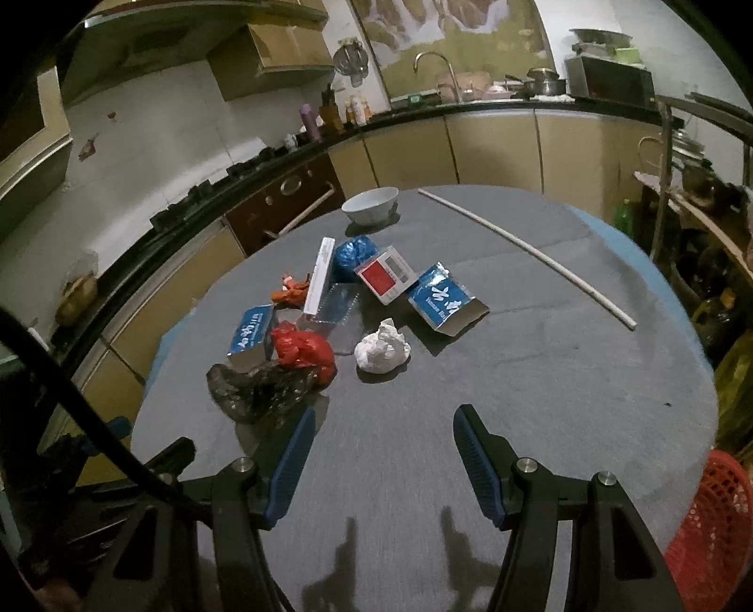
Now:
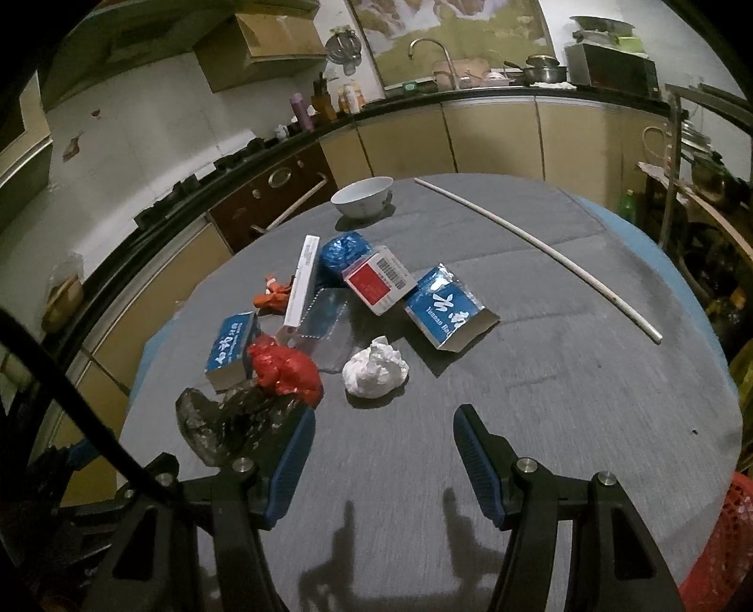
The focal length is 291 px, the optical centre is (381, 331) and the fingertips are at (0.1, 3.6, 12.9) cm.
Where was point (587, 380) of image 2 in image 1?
[565, 359]
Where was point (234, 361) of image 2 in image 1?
[255, 345]
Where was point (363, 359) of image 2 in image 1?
[372, 341]
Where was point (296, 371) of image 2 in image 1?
[315, 350]
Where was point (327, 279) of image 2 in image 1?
[340, 277]
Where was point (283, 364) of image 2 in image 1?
[303, 343]
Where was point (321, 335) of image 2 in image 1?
[336, 321]
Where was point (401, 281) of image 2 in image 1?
[405, 276]
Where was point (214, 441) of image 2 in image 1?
[242, 405]
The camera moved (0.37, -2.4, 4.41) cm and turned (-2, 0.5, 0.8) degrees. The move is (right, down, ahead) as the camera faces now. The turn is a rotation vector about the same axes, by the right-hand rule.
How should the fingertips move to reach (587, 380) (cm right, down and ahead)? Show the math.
Same point in image 1: (565, 359)
Lens distortion: too large to triangulate
Estimated depth ~ 19.1 cm
Right of the camera ~ 16.8 cm
Down from the camera ~ 4.0 cm
Offset = (right, down, depth) - fingertips = (16.8, 4.0, 19.1) - (0.1, 3.6, 12.9) = (16.7, 0.4, 6.2) cm
Between the fingers? no
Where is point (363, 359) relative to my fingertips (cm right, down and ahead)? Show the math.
Same point in image 1: (372, 341)
Lens distortion: small
Corrected for the turn = (372, 341) rotated by (2, -0.5, -0.8) degrees = (370, 331)
Disparity in y = 331 - 359 = -28 px
Pixels from centre = 331 - 331 = 0 px
Depth = (focal length * move down - pixels from centre * move ahead) / disparity = (291 * (-2.4) - 0 * 4.41) / (-28) = (-698.4 - 0) / (-28) = -698.4 / (-28) = 24.9 cm
Right of the camera = (x - centre x) * depth / focal length = (363 - 381) * 24.9 / 291 = -1.5 cm
Down from the camera = (y - centre y) * depth / focal length = (359 - 331) * 24.9 / 291 = 2.4 cm
Offset = (right, down, depth) - fingertips = (-1.5, 2.4, 24.9) - (0.1, 3.6, 12.9) = (-1.6, -1.2, 12.0) cm
Between the fingers? no
